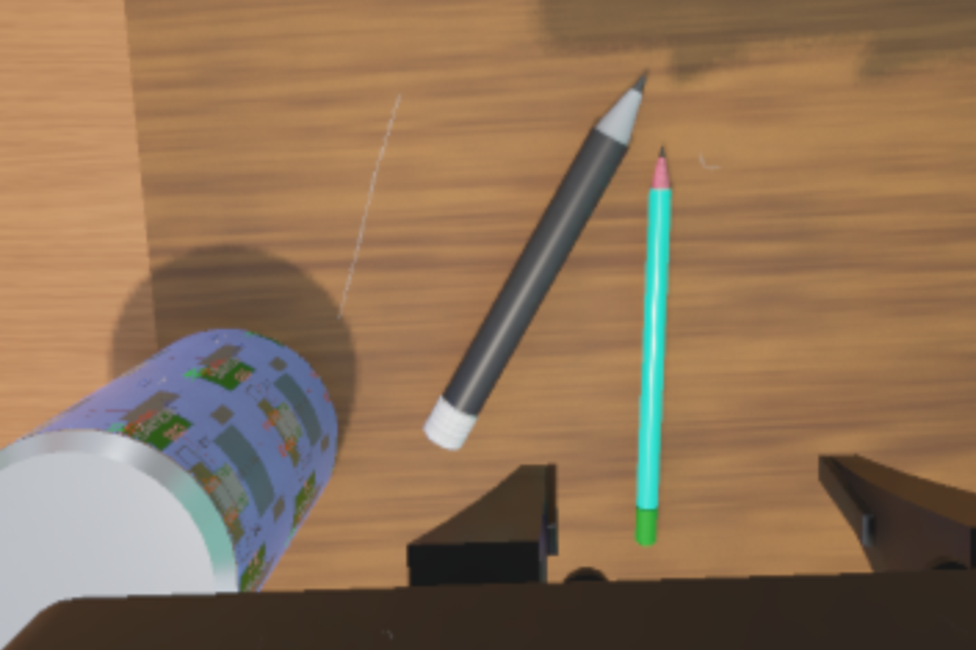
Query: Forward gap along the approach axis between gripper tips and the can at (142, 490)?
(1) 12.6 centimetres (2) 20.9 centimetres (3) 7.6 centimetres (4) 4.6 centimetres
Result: 3
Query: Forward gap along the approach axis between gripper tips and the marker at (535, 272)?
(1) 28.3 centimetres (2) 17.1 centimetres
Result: 2
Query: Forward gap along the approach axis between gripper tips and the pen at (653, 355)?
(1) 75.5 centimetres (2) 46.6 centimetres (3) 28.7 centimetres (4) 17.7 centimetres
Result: 4
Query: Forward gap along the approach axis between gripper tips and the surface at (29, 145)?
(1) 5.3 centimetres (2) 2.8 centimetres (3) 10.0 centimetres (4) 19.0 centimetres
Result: 4
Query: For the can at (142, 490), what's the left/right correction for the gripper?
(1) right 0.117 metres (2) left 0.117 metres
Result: 2
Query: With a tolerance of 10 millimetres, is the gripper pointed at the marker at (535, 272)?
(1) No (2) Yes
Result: 1
